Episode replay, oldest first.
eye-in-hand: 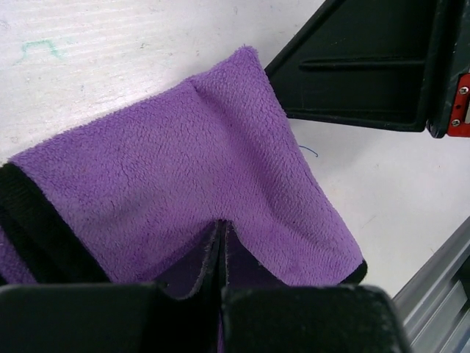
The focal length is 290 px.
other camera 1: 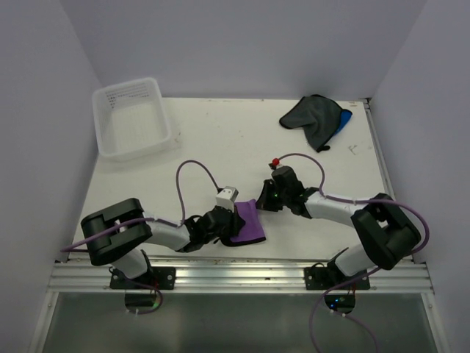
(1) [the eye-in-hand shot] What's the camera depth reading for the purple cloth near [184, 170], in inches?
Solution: Approx. 5.1 inches.
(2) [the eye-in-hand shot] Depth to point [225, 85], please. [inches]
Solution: Approx. 5.0 inches.
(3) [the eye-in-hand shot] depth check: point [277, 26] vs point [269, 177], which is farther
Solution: Point [277, 26].
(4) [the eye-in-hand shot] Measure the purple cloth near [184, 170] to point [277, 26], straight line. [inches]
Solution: Approx. 4.9 inches.
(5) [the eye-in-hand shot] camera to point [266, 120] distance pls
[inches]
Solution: Approx. 5.1 inches.
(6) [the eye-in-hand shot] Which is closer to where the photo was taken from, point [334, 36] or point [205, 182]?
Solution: Point [334, 36].
